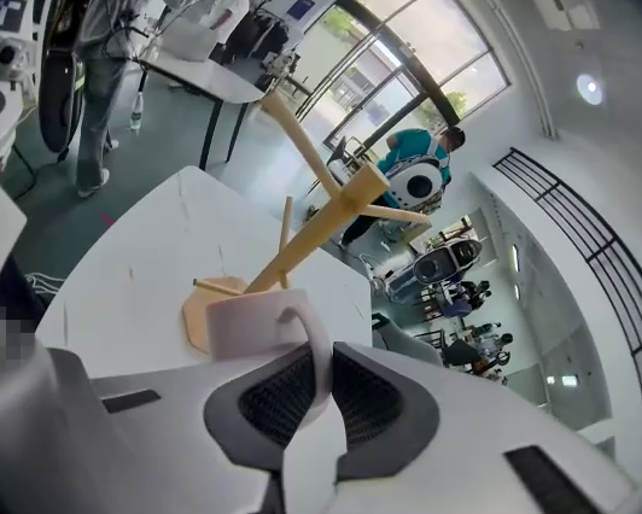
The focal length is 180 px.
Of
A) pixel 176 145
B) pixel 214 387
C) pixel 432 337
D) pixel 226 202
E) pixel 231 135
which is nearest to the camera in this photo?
pixel 214 387

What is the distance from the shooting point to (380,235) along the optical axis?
324.6cm

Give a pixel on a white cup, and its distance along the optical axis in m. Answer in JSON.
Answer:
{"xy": [254, 321], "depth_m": 0.116}

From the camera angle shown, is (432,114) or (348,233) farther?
(432,114)

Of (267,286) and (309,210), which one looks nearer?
(267,286)

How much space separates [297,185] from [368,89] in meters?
2.740

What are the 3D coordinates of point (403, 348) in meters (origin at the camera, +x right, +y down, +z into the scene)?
(0.449, 0.502, 0.884)

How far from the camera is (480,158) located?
2997 mm

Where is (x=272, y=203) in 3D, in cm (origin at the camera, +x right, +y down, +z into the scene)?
(-49.3, -53.9, 176.7)

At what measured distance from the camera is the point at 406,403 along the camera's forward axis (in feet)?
0.162

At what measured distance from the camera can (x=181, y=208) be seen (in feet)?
1.155

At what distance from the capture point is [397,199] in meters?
1.350

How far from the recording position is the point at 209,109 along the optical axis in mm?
1693

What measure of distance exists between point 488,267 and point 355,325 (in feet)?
18.762

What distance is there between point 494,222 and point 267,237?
5927mm

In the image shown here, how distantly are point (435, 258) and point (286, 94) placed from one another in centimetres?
388.4

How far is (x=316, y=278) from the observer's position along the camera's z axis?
525mm

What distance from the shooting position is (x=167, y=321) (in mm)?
246
